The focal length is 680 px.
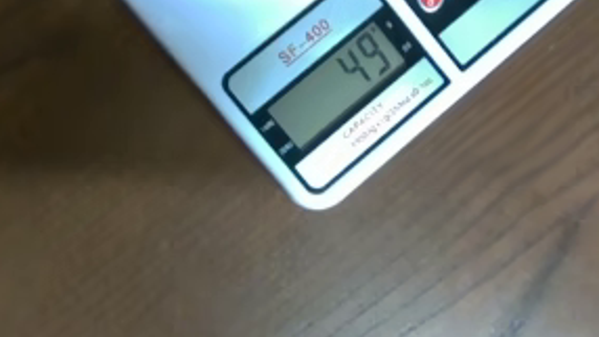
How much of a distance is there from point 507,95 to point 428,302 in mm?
89

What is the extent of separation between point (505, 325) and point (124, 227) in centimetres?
15.2

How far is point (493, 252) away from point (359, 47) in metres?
0.096

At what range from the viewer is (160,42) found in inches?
9.92

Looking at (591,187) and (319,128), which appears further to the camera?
(591,187)

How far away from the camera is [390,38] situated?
0.253 meters

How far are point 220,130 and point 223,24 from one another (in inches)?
1.65

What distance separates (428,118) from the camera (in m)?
0.255

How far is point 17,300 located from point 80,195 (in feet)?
0.147

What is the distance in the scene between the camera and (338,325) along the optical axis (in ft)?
0.857

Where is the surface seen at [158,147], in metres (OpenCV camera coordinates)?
(-0.054, -0.008, 0.263)

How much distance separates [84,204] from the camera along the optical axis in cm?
26.0

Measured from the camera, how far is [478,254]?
266 mm

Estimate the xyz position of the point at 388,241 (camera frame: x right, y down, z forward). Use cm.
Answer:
(3.5, 2.8, 26.5)

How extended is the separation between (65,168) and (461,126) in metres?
0.155

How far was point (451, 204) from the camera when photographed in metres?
0.267

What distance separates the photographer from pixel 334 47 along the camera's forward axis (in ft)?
0.822

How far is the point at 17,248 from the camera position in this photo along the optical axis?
258 mm

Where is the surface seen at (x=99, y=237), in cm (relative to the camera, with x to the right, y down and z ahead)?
(-7.5, 2.6, 25.9)
